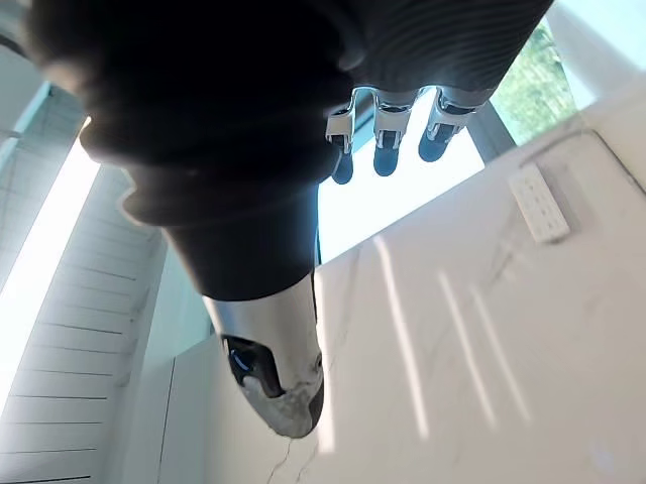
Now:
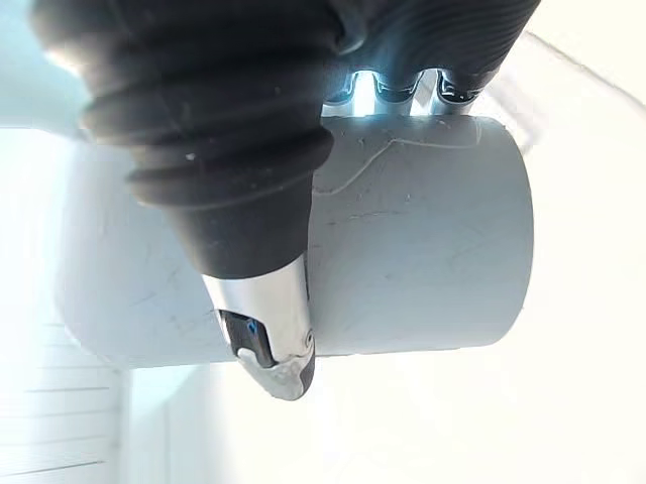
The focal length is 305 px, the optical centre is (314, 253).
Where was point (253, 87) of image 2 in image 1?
on the gripper
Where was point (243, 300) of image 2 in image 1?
moved
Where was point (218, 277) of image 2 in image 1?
on the gripper
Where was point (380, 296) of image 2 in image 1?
out of view
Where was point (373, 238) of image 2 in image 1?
out of view
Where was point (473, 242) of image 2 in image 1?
out of view
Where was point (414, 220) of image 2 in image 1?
out of view
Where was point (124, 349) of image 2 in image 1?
out of view
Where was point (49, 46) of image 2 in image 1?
on the gripper
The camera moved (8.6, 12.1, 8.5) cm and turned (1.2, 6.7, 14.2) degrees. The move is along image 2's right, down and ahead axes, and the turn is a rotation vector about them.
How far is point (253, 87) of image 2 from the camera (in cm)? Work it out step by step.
In image 1: it moves with the camera, so can't triangulate
Estimated depth: about 4.5 cm
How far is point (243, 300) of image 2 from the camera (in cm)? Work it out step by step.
In image 1: it moved, so can't triangulate
Estimated depth: about 6.7 cm
